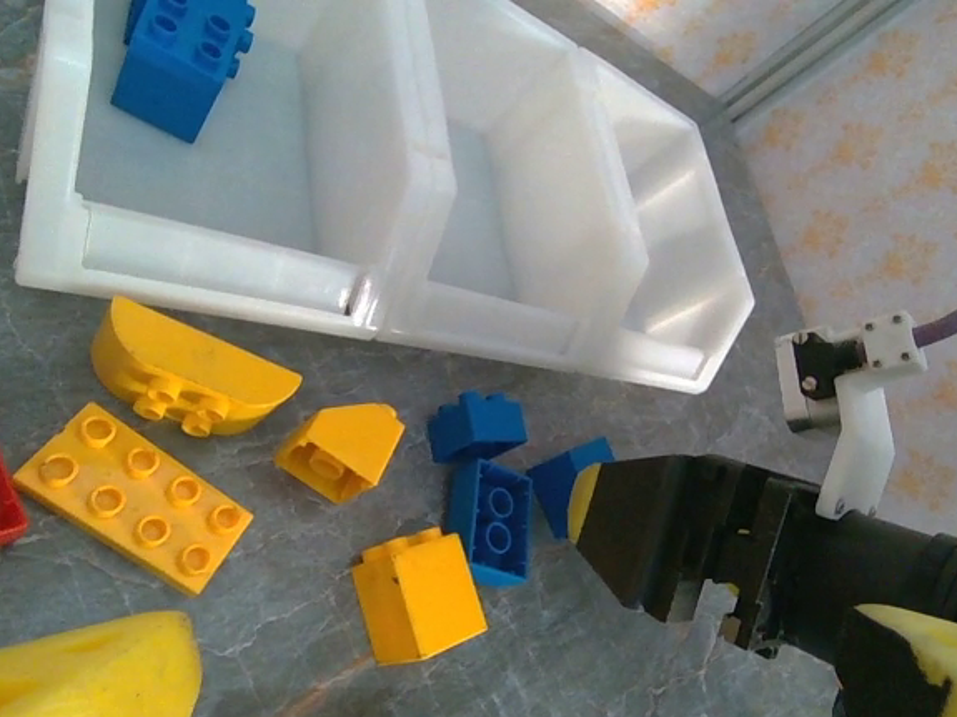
viewer distance to the blue lego at 488,511	11 inches
viewer distance to the yellow brick at 100,474	8 inches
range the yellow brick at 100,474 to the blue lego at 488,511	6 inches
